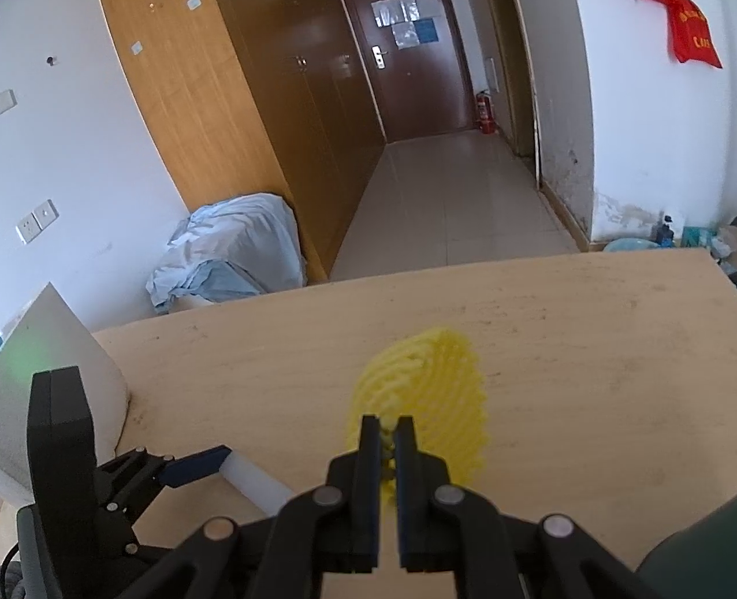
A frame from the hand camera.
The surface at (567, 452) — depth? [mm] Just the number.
161
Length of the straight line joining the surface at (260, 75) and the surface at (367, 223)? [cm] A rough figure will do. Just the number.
112
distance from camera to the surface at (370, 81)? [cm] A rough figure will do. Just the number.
315
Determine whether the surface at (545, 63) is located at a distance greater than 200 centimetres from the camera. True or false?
false
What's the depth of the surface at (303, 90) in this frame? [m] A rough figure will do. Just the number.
1.68
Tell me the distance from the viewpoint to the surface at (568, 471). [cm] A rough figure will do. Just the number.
15
